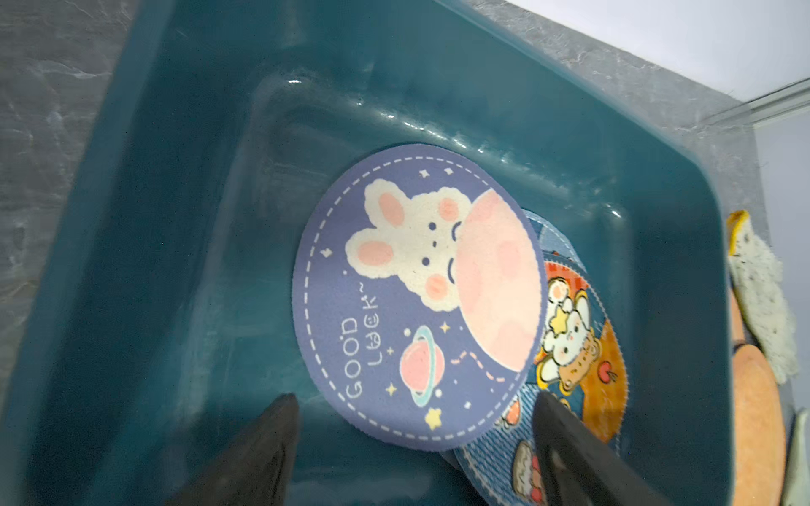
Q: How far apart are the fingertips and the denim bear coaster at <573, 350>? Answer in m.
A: Straight-line range from the fingertips to the denim bear coaster at <573, 350>: 0.185 m.
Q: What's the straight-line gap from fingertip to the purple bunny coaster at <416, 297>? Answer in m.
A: The separation between the fingertips and the purple bunny coaster at <416, 297> measures 0.080 m.
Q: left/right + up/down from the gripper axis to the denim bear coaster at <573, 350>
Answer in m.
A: To line the gripper up with the denim bear coaster at <573, 350> in its own frame, it should move 0.131 m right and 0.080 m down.
